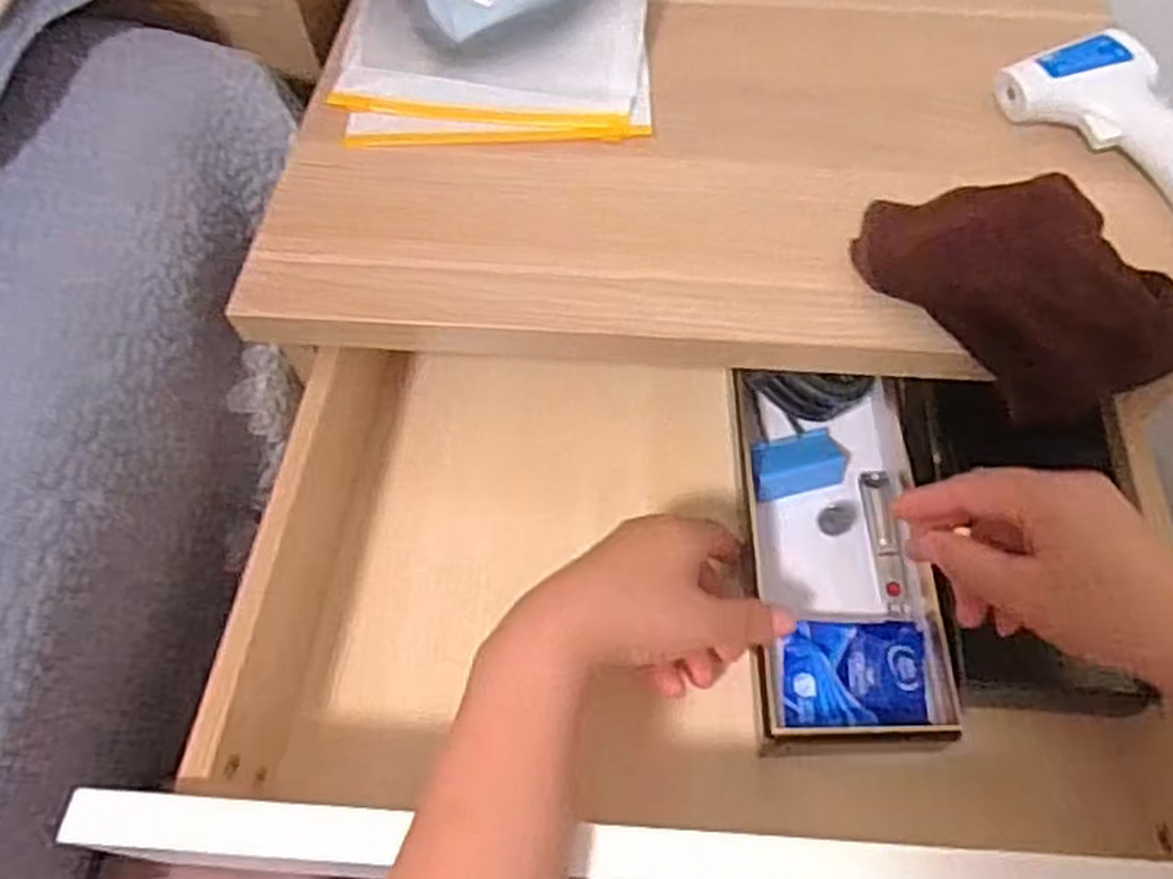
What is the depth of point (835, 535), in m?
0.451
